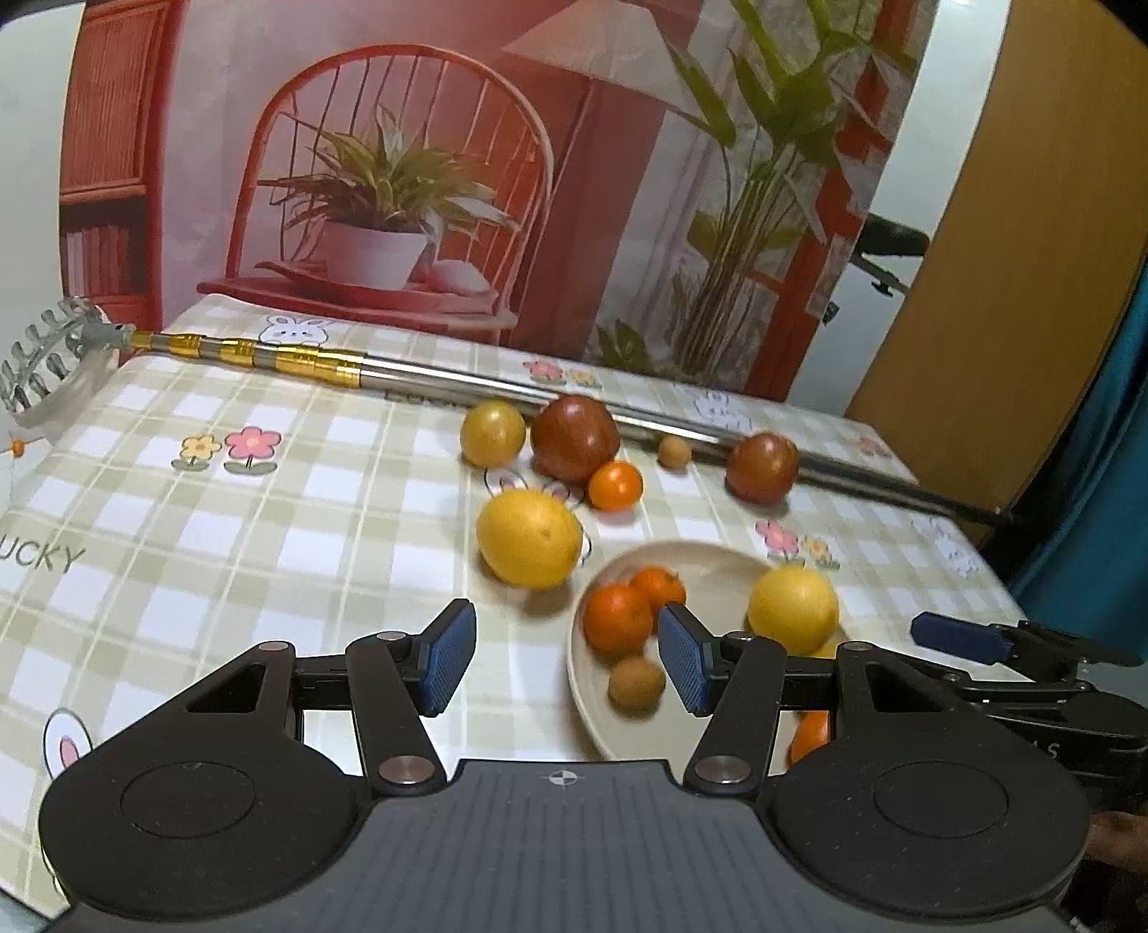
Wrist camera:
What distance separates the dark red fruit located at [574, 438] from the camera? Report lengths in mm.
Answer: Depth: 351 millimeters.
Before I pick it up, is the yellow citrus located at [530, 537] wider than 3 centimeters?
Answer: yes
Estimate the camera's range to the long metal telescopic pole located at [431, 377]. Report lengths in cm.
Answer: It's 39.9 centimeters away.
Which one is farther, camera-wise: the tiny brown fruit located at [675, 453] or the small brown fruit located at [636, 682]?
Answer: That's the tiny brown fruit.
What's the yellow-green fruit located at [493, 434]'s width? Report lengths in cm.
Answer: My estimate is 4.3 centimeters.
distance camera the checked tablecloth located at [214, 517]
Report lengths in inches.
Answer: Approximately 10.2 inches.
